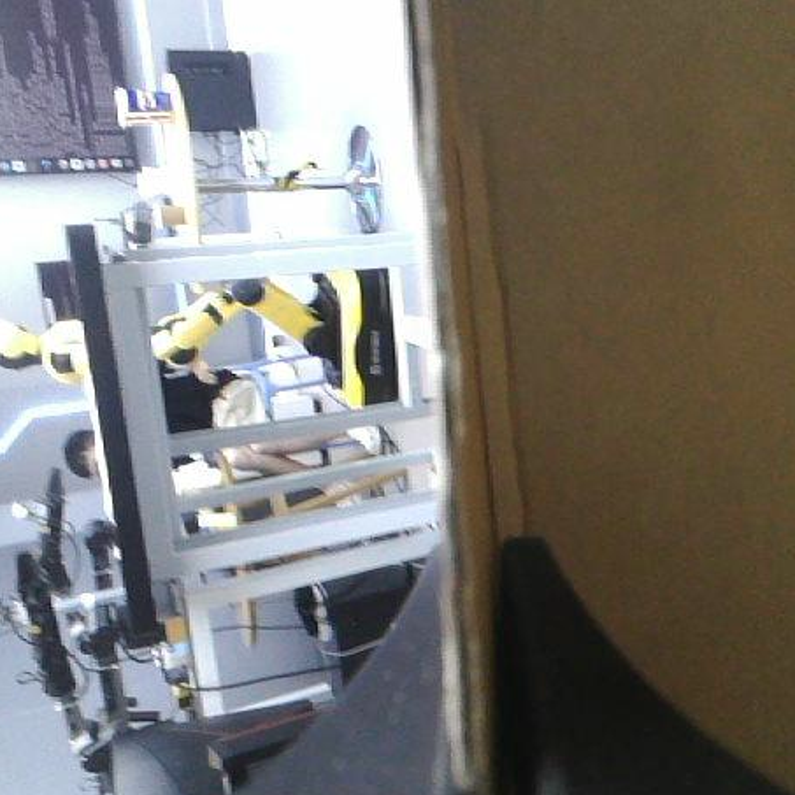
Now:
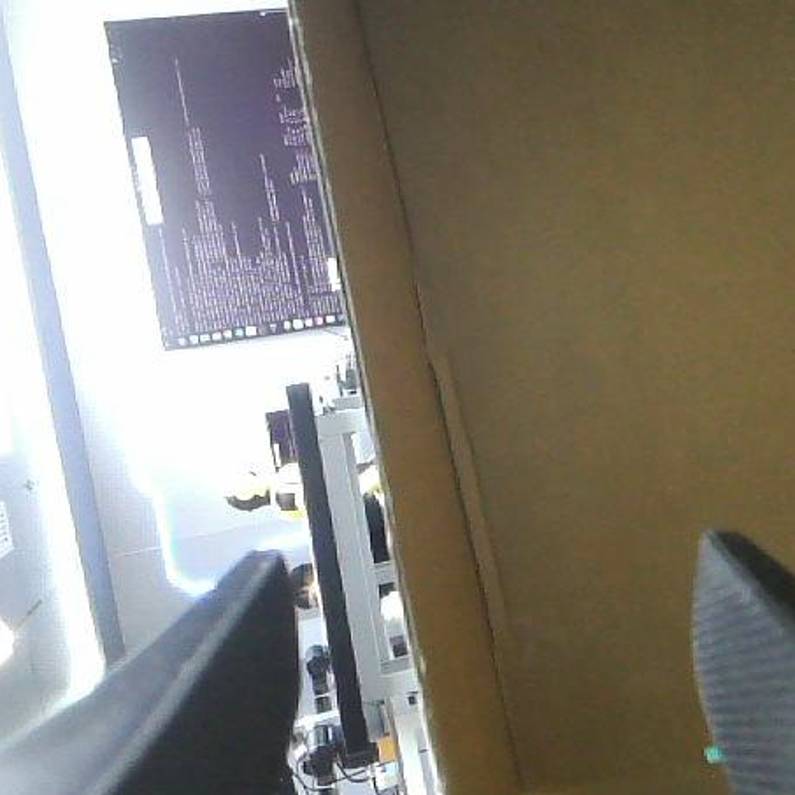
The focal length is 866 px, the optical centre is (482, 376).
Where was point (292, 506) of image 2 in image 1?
[68, 368]
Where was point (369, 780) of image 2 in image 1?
[155, 660]
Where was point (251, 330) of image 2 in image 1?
[19, 165]
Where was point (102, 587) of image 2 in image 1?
out of view
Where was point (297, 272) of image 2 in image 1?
[77, 104]
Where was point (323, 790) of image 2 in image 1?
[103, 671]
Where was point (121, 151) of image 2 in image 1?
out of view
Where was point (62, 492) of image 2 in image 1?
out of view
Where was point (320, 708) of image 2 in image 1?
[100, 585]
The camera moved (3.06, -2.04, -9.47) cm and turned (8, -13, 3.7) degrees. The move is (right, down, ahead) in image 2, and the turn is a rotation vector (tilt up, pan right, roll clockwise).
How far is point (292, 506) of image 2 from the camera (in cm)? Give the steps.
Match in image 1: (68, 368)
Lens distortion: small
Without the rotation = (68, 368) rotated by (-8, 13, -3.7) degrees = (291, 505)
Disparity in x = 291 − 292 = -1 px, too small to triangulate
Depth ≈ 291.0 cm
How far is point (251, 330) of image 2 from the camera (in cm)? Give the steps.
Match in image 1: (19, 165)
Lens distortion: small
Without the rotation = (19, 165) rotated by (-8, 13, -3.7) degrees = (247, 324)
Disparity in y = 324 − 330 = -6 px, too small to triangulate
Depth ≈ 454.0 cm
